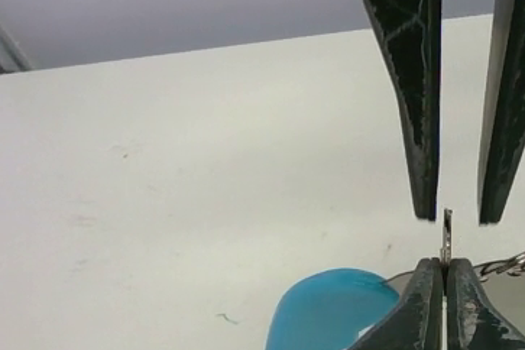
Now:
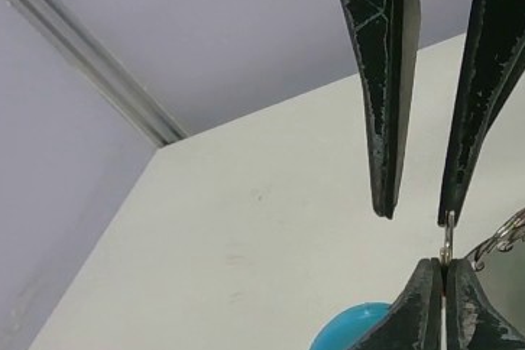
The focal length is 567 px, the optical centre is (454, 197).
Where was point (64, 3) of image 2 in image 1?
out of view
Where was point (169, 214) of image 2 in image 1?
[0, 155]
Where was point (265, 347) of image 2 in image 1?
[115, 327]
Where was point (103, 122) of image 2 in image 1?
out of view
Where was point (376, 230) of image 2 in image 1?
[265, 214]
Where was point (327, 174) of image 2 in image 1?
[212, 143]
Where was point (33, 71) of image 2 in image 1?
out of view
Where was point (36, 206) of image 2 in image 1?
out of view
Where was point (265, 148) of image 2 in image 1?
[137, 101]
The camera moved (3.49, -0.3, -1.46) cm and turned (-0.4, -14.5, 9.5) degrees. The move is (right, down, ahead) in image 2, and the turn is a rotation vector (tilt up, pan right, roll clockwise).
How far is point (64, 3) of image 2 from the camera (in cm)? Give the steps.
Match in image 1: out of view, so can't triangulate
Depth by eye ≈ 69.4 cm
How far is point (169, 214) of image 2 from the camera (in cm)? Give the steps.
Match in image 1: (0, 155)
Lens distortion: too large to triangulate
Depth by eye ≈ 62.3 cm
